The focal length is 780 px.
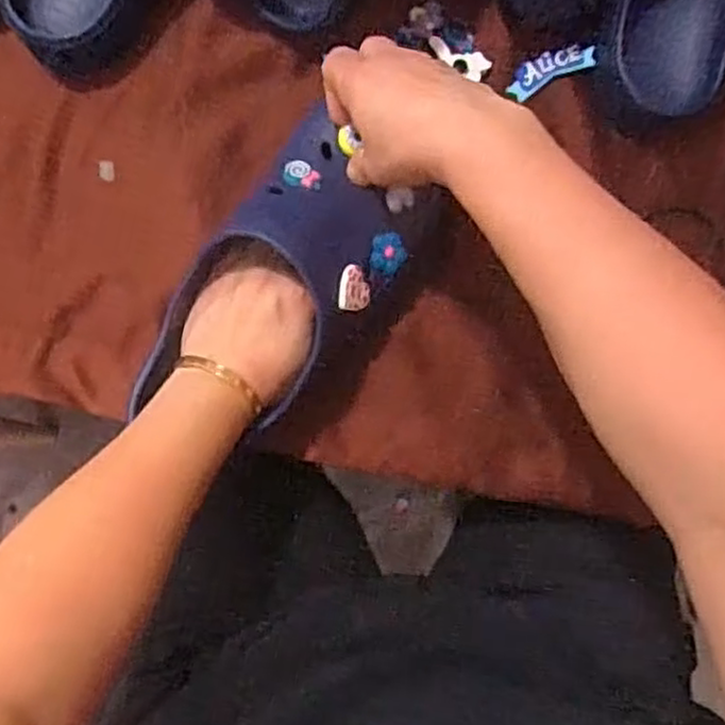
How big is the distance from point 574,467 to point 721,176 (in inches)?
9.11

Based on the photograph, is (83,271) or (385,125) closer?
(385,125)

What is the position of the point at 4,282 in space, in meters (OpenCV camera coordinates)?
(-0.233, -0.052, 0.505)

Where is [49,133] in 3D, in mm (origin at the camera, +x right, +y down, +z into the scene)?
(-212, -155, 525)

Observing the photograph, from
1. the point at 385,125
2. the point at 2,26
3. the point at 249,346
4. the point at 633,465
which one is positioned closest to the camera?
the point at 633,465

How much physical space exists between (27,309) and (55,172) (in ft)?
0.315

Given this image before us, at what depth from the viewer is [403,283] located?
0.513 metres

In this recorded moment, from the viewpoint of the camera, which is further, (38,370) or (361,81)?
(38,370)

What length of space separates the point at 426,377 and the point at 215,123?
0.229 meters

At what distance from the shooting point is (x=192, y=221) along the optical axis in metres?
0.529

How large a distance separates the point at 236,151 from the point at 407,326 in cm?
17.1

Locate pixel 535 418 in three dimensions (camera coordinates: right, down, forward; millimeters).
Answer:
(113, 37, 507)

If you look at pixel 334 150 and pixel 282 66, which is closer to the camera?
pixel 334 150

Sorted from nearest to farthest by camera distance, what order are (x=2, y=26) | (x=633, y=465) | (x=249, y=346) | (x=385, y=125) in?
1. (x=633, y=465)
2. (x=385, y=125)
3. (x=249, y=346)
4. (x=2, y=26)

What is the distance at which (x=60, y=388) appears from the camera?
0.515 metres

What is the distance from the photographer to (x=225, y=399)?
1.412 ft

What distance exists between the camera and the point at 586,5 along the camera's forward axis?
52.7cm

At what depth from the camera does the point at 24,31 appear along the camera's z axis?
510mm

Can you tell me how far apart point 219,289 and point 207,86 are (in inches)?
6.39

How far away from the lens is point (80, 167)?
0.526 meters

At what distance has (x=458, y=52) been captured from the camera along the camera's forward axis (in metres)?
0.549

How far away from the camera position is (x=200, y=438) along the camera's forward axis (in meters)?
0.403

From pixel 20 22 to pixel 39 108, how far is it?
2.12 inches
